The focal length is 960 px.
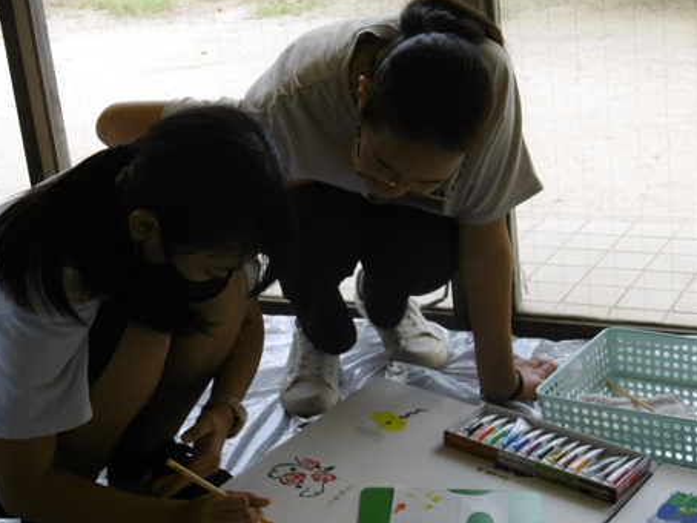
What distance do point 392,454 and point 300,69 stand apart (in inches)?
24.4

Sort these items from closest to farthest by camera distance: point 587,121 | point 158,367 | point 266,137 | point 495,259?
point 266,137
point 158,367
point 495,259
point 587,121

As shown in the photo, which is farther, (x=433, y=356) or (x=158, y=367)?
(x=433, y=356)

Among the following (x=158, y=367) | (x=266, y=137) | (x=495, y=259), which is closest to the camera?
(x=266, y=137)

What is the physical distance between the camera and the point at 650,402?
5.47ft

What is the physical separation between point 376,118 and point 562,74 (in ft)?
2.67

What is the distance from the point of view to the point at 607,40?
195cm

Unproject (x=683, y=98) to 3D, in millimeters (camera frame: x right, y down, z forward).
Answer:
(666, -323, 1933)

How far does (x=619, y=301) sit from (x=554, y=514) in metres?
0.97

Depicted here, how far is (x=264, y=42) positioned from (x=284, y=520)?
4.19ft

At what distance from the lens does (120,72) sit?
2.36 m

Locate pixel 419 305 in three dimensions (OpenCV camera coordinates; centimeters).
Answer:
(17, 10, 224)

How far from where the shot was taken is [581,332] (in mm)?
2131

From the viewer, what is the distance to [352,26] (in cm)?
151

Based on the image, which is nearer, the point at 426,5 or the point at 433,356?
the point at 426,5

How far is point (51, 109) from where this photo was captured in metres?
2.42

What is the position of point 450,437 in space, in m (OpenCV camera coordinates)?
(0.15, 0.26, 1.40)

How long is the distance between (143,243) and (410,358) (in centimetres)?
100

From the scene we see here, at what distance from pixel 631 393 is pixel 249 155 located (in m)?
1.04

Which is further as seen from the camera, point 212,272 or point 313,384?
point 313,384

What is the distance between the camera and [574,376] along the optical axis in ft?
5.74

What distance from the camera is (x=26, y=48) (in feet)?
7.70

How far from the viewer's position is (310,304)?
1.84 metres
